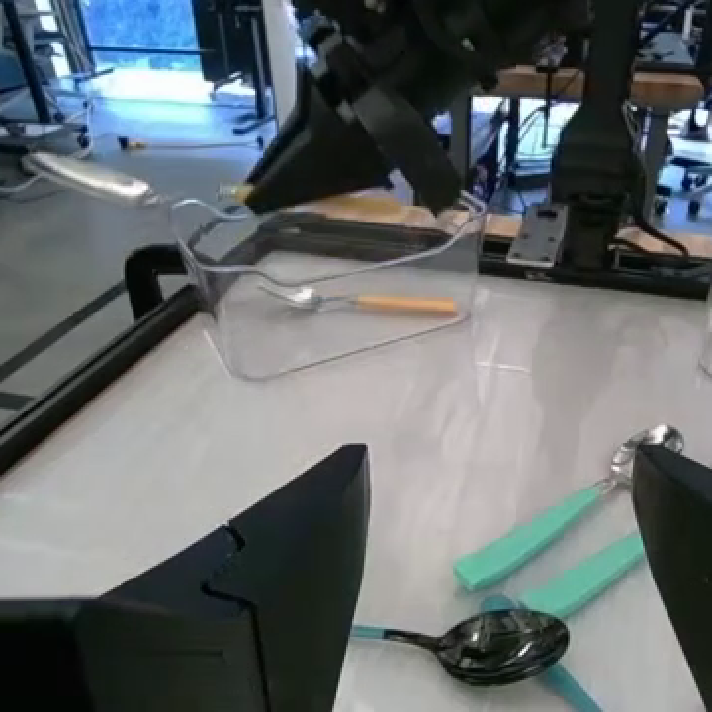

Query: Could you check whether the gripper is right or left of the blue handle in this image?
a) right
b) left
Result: b) left
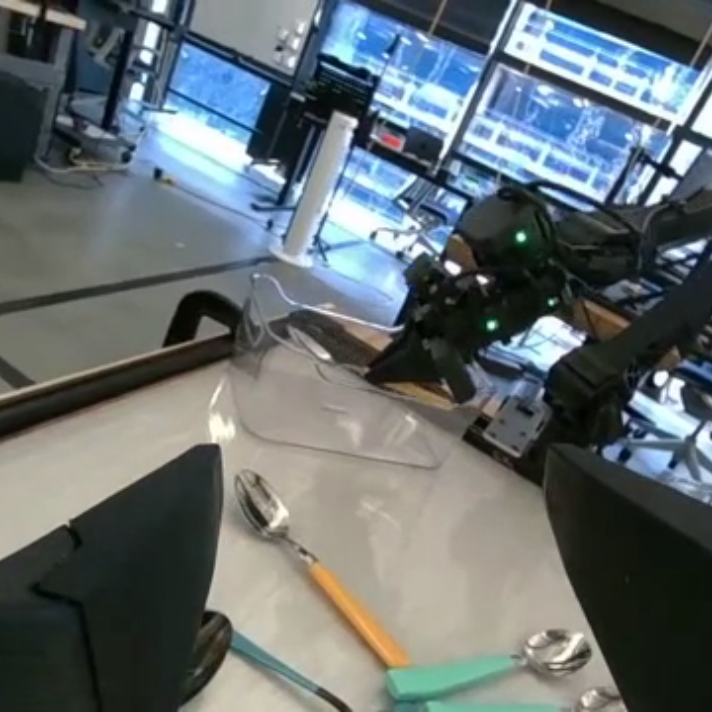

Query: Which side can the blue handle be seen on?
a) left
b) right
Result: a) left
